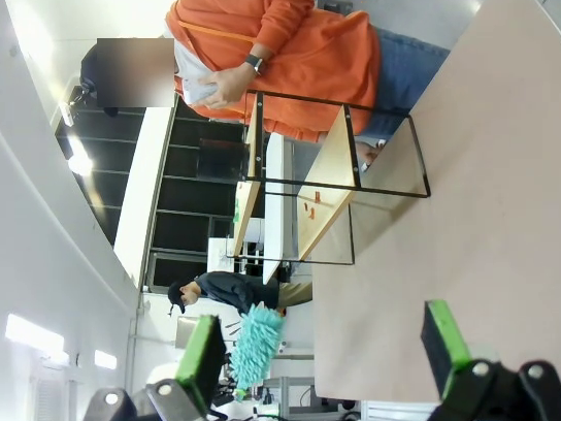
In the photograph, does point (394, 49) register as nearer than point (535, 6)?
No

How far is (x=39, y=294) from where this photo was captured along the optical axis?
2344mm

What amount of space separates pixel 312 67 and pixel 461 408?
34.50 inches

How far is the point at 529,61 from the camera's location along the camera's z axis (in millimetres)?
409

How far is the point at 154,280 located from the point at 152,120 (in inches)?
107.66

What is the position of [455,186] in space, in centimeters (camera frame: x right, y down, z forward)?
(30.4, -4.2, 59.6)

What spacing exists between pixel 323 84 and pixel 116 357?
4.775 meters

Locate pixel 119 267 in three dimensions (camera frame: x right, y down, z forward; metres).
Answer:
(-2.122, 0.755, 4.532)

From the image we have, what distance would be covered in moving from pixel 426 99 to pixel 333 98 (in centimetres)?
26.3

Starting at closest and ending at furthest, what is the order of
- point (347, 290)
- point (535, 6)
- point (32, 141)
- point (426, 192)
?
point (535, 6) < point (426, 192) < point (347, 290) < point (32, 141)

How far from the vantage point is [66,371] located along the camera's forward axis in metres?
2.747

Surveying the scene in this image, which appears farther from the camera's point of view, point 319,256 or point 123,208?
point 123,208

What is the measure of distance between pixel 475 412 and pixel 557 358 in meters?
0.392

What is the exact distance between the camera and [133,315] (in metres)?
5.308

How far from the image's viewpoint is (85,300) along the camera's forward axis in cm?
332.8

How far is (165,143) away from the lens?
6.041m

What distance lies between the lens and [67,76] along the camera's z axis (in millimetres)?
5024

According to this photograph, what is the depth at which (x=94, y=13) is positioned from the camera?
4.215m

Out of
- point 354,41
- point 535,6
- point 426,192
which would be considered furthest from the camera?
point 354,41

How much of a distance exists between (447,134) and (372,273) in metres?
0.407

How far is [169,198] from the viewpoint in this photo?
19.265ft

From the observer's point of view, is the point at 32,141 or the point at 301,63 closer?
the point at 301,63

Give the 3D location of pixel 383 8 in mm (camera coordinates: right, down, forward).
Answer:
(879, -1722, 2768)
